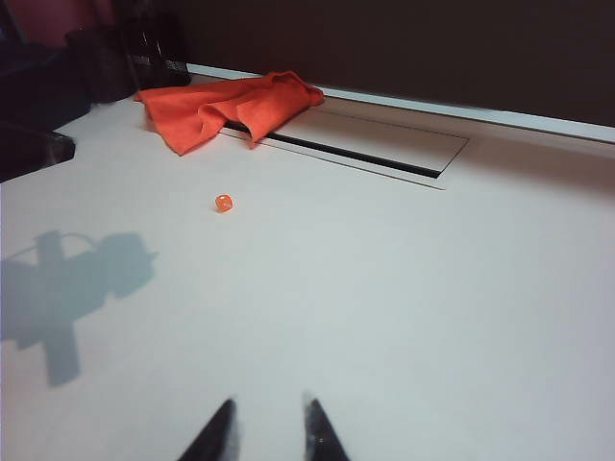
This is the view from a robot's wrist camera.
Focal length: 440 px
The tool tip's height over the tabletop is one hundred fifty millimetres.
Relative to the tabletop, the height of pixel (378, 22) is one hundred three millimetres.
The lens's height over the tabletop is two hundred thirty-seven millimetres.
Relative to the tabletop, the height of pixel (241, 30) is eighty-two millimetres.
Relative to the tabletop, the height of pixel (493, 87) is forty-five millimetres.
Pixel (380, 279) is zero millimetres above the tabletop.
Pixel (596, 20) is one hundred nineteen millimetres above the tabletop.
